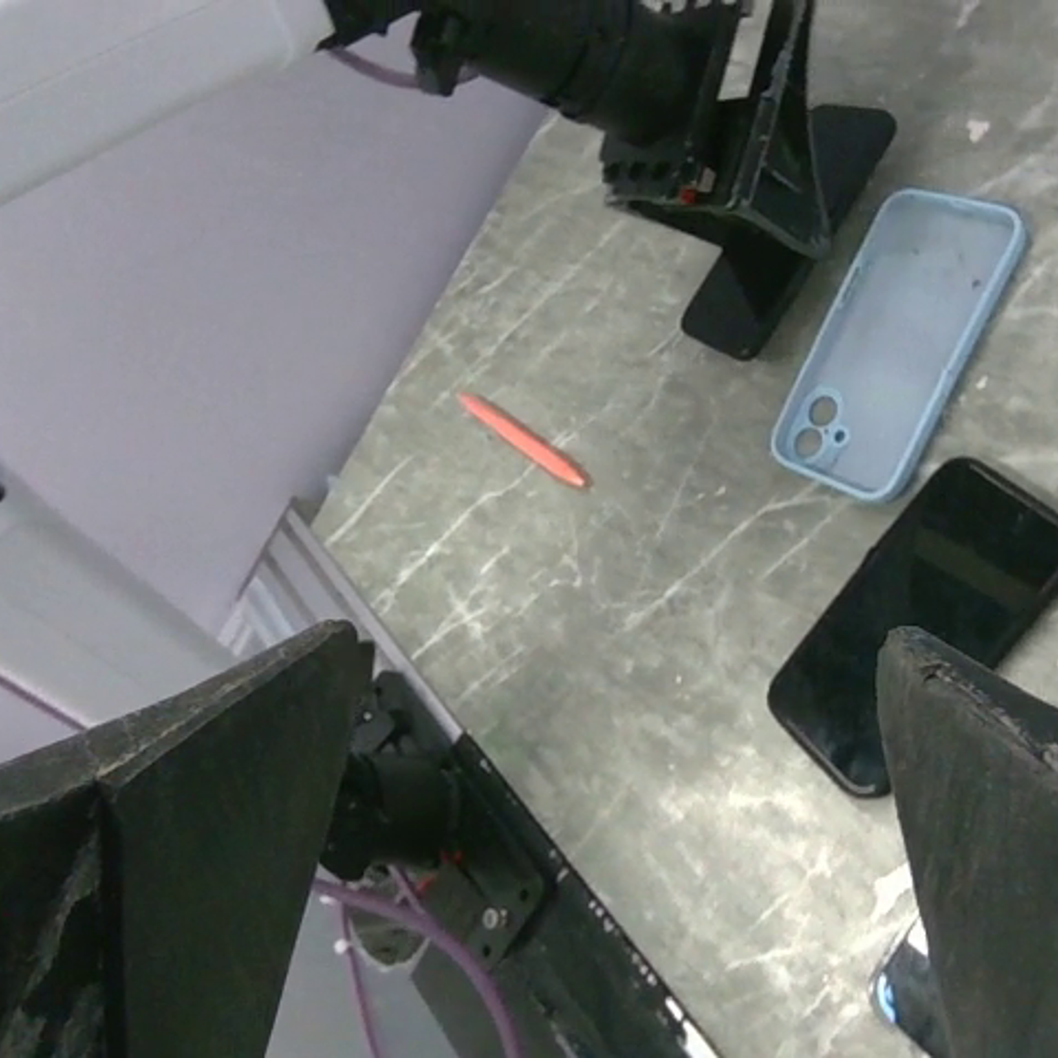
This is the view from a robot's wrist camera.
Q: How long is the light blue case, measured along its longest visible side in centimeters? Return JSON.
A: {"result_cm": 15.5}
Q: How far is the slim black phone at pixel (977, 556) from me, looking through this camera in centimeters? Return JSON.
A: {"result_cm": 41.3}
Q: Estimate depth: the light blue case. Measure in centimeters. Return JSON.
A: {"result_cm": 46.9}
